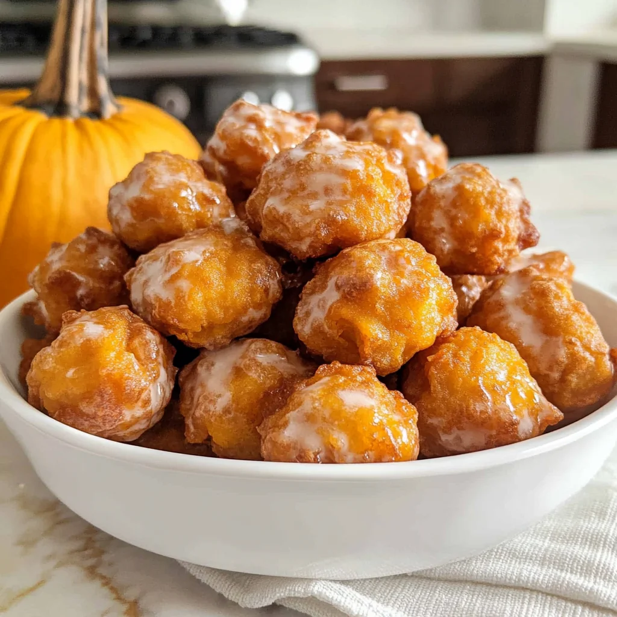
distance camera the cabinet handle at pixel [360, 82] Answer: approximately 254.5 cm
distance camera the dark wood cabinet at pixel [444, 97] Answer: approximately 261.3 cm
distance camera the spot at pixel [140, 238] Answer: approximately 128.3 cm
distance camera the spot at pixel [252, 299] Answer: approximately 123.4 cm
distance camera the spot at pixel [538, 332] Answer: approximately 125.3 cm
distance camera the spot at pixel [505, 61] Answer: approximately 263.4 cm
